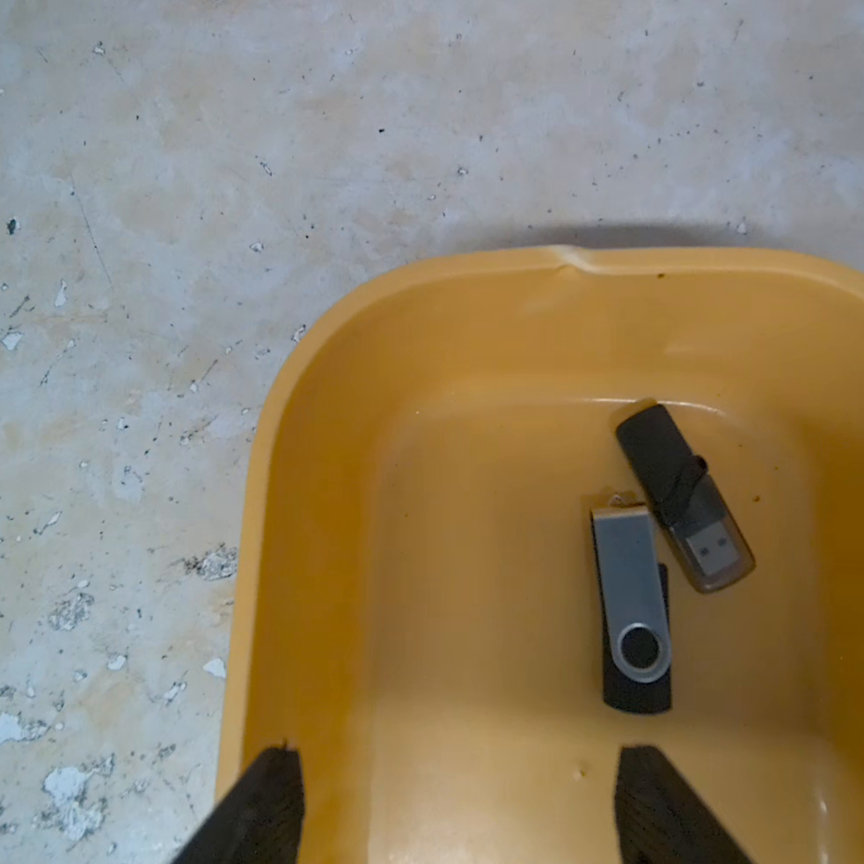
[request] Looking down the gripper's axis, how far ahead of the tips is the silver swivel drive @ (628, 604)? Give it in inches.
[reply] 2.8
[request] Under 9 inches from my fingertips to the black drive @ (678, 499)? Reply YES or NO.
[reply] YES
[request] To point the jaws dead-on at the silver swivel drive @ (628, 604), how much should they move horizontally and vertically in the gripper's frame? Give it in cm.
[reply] right by 5.2 / down by 2.6
